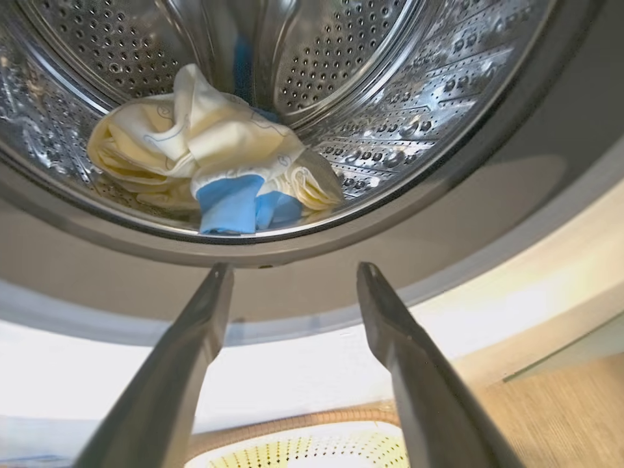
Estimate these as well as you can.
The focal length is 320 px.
How far away does the spot at pixel column 521, row 349 sit from the point where this was shot, in inches?
10.7
For this image, determine the depth of the spot at pixel column 277, row 364. Use inches.
9.1
Guess how far the spot at pixel column 200, row 450 is from the lens. Use inches.
12.1
Looking at this photo, what's the depth of the spot at pixel column 197, row 238, in inches?
9.2
